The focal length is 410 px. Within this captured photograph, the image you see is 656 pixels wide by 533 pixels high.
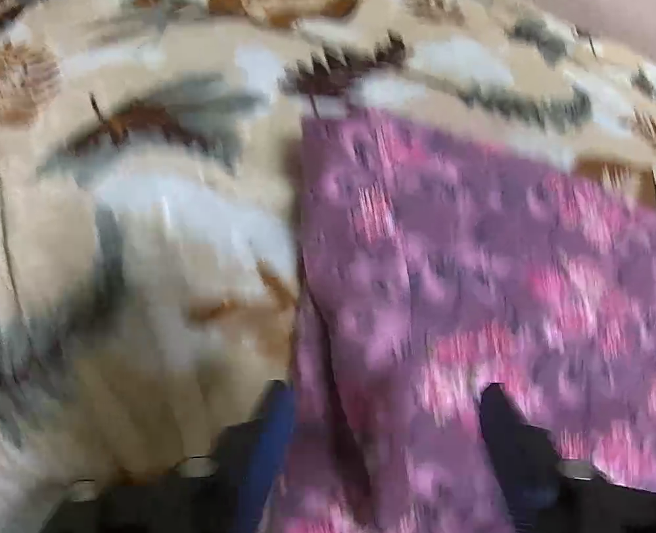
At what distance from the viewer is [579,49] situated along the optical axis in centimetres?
44.6

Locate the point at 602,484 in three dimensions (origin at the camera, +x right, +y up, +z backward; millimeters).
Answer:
(55, -44, -59)

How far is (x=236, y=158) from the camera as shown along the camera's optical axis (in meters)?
0.246

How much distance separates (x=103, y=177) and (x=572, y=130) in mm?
408

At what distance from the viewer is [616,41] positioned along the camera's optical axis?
1.453 ft

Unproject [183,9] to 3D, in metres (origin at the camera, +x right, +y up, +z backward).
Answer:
(-0.155, 0.260, -0.332)

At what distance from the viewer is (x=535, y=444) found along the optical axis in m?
0.077

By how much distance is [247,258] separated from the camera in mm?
210

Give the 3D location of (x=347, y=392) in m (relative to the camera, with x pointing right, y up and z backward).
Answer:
(0.008, -0.057, -0.177)

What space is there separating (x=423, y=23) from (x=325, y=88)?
185mm

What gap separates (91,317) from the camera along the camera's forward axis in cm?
17.7

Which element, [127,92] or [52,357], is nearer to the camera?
[52,357]

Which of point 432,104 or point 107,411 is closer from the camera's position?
point 107,411

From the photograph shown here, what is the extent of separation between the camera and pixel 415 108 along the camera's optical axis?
1.000 ft

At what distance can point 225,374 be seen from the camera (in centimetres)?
18.0

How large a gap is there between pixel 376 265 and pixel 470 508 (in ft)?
0.432

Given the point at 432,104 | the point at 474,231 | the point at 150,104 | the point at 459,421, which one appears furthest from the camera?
the point at 432,104

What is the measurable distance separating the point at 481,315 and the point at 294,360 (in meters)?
0.097

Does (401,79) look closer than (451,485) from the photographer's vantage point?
No

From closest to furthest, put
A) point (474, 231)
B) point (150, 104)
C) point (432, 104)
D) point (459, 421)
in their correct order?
1. point (459, 421)
2. point (474, 231)
3. point (150, 104)
4. point (432, 104)

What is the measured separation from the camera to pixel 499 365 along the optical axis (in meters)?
0.187

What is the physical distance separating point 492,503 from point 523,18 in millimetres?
589

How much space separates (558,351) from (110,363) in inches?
9.11
